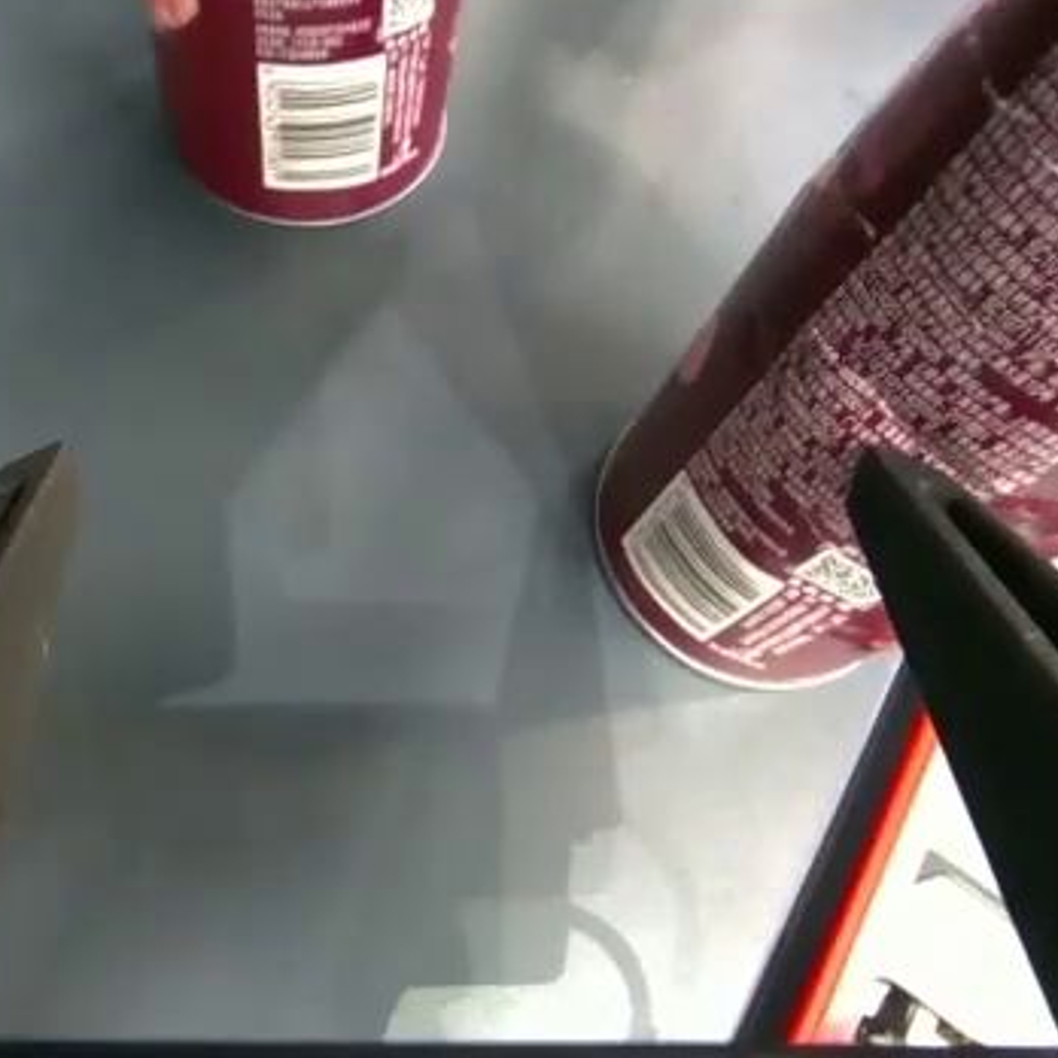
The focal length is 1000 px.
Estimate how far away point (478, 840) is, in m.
0.185
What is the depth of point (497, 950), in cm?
17.8
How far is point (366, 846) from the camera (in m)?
0.183
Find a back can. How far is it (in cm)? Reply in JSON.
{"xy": [308, 86], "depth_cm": 19.8}
